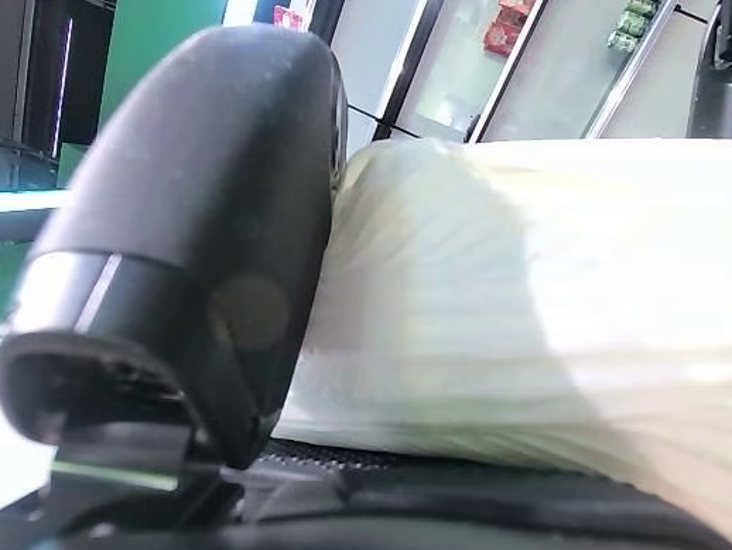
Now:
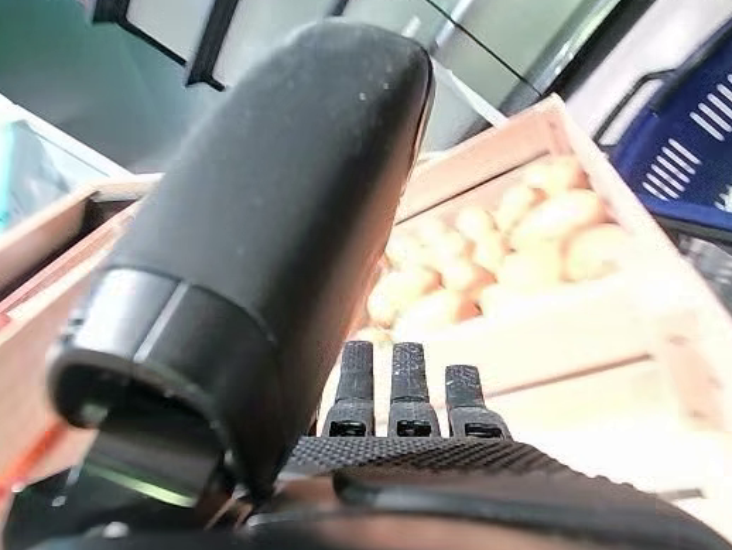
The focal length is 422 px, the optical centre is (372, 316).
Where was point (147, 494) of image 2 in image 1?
moved
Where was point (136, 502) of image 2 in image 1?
on the gripper
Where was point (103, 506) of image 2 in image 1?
on the gripper
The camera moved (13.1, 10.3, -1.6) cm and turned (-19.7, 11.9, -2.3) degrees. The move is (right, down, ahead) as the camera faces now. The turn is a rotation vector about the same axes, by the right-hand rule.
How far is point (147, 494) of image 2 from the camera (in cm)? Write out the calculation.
Same point in image 1: it moved, so can't triangulate
Estimated depth ~ 4.9 cm
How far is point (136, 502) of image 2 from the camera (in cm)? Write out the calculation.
Same point in image 1: it moves with the camera, so can't triangulate
Estimated depth ~ 4.9 cm
